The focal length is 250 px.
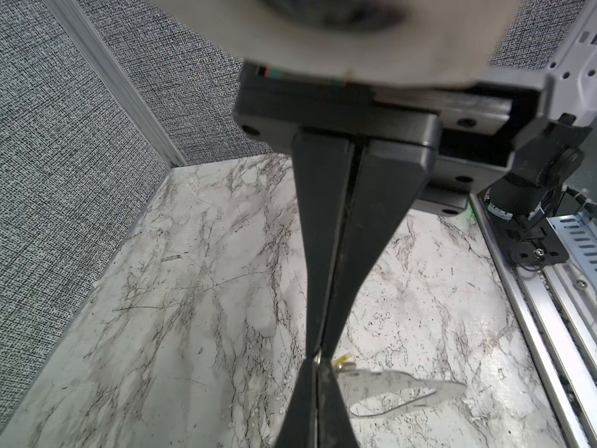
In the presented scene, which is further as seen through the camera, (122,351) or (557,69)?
(122,351)

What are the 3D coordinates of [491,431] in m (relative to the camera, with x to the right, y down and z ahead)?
(0.194, 0.195, 0.232)

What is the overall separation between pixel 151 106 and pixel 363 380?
0.756 metres

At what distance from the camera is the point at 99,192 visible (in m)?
0.586

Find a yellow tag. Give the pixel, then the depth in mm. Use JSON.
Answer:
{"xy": [341, 361], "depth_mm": 306}

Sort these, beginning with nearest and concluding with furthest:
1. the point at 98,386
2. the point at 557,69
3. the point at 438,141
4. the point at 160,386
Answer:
the point at 438,141
the point at 557,69
the point at 160,386
the point at 98,386

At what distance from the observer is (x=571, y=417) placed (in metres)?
0.221

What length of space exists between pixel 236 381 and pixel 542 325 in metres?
0.384

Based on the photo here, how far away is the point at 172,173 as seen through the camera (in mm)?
715

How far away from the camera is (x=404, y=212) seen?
0.251 feet

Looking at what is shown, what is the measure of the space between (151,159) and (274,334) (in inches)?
23.86

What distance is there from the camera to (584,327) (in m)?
0.259

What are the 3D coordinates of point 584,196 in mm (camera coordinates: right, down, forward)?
(435, -40, 351)

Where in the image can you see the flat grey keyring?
(403, 387)

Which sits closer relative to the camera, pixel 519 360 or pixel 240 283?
pixel 519 360

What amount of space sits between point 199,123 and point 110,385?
571 mm

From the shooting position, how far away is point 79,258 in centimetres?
53.7

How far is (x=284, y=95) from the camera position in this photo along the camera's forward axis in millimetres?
86

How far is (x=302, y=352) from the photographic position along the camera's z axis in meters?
0.332
